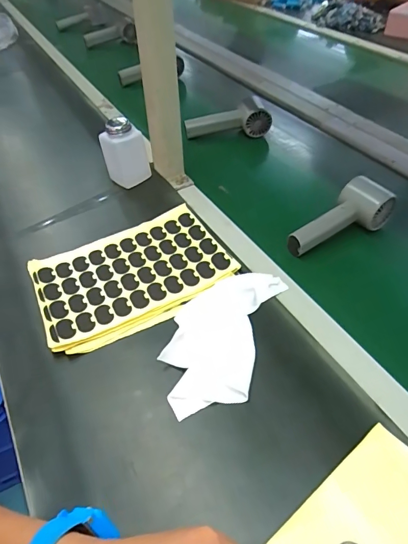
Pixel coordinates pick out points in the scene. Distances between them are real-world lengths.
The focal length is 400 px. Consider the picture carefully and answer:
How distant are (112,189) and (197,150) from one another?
0.649 feet

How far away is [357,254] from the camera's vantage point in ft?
1.694

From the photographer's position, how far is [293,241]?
0.507m

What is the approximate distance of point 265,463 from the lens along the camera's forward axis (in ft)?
1.150

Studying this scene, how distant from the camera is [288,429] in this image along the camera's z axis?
14.39 inches

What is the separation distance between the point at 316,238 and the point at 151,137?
12.13 inches

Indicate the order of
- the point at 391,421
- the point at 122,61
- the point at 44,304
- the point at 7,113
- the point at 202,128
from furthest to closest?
the point at 122,61, the point at 7,113, the point at 202,128, the point at 44,304, the point at 391,421

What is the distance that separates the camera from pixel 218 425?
376 mm

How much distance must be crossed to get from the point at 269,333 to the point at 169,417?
0.135 m

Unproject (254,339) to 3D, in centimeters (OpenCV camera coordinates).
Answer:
(5.4, 7.2, 43.2)

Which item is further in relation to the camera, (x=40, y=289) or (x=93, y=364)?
(x=40, y=289)

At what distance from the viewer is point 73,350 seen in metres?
0.437

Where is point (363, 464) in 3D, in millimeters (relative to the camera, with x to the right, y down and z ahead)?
(132, 159, 335)

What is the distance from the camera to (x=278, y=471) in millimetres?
344

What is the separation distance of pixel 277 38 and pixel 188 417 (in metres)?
1.520

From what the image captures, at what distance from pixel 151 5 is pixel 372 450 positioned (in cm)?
54.6

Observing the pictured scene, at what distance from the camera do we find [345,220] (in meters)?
0.529

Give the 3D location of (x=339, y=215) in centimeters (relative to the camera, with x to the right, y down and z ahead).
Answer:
(17.8, -7.4, 53.0)

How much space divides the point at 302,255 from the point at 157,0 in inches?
14.18

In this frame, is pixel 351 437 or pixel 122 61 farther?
pixel 122 61

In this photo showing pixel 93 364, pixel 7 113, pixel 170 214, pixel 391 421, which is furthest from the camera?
pixel 7 113

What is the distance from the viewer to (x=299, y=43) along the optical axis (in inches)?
54.41

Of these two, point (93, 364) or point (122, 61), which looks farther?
point (122, 61)
